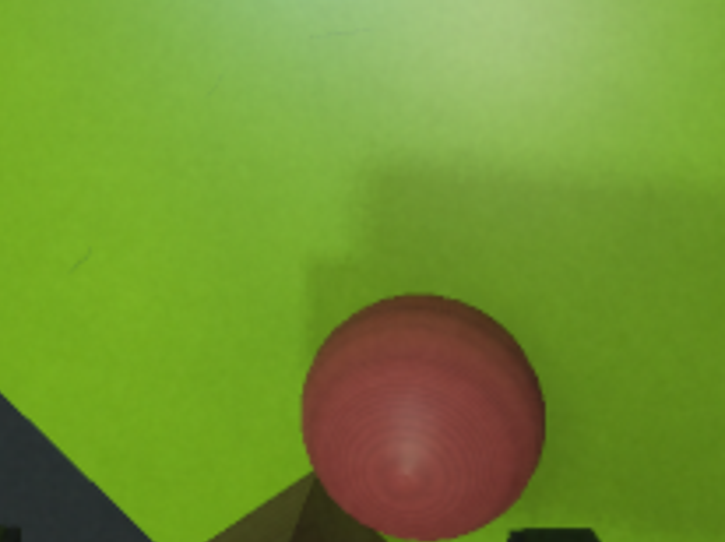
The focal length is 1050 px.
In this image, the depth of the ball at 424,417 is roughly 16 centimetres.
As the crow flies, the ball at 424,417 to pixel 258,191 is 6 centimetres.
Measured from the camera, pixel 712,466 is 19 centimetres away.
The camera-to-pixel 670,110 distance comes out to 17 centimetres.
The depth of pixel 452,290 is 19 centimetres.
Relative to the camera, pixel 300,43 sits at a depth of 18 centimetres.
